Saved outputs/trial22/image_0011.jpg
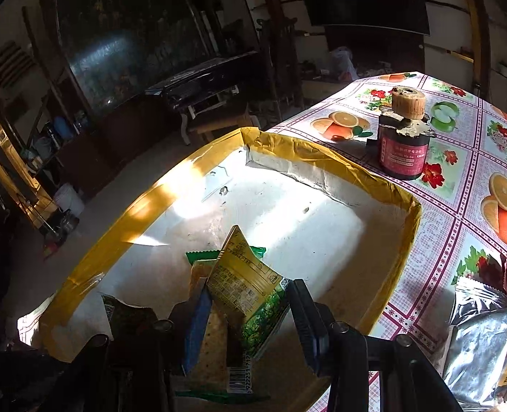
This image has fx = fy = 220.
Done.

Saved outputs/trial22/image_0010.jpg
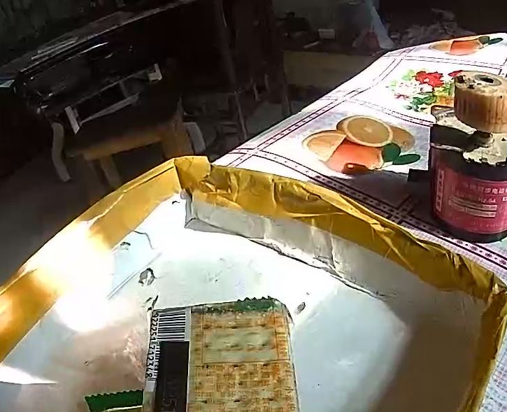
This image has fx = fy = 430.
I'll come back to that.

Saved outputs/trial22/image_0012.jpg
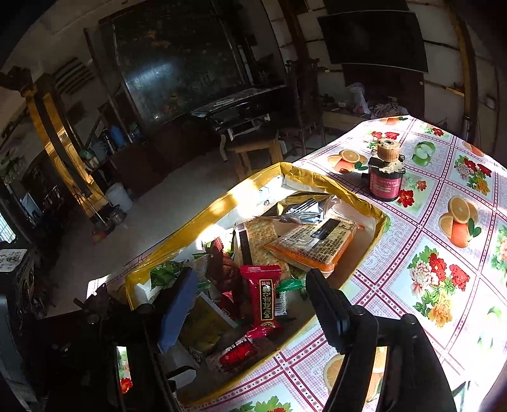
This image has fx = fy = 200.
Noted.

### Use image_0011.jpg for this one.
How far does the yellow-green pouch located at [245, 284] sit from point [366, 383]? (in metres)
Approx. 0.074 meters

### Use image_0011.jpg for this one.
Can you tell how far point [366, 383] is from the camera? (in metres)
Approx. 0.043 meters

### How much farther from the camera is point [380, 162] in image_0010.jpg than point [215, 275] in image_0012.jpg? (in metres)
0.118 meters

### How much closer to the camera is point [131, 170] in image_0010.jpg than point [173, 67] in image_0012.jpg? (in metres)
0.365 meters

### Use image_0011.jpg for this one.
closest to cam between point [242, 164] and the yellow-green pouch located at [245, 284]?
The yellow-green pouch located at [245, 284]

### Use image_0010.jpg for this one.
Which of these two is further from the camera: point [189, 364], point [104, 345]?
Point [104, 345]

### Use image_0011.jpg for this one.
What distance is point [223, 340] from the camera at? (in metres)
Approx. 0.111 meters

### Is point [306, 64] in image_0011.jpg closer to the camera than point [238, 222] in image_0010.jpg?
No

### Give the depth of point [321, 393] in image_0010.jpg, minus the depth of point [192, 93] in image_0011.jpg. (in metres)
-1.181 meters

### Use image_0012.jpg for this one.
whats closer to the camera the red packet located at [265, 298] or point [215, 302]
The red packet located at [265, 298]

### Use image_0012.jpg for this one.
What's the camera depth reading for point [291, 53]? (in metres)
Approx. 2.017 meters

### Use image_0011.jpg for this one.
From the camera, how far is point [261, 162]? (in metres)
Approx. 0.231 meters

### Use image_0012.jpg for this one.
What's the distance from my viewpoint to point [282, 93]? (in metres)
Approx. 1.488 meters

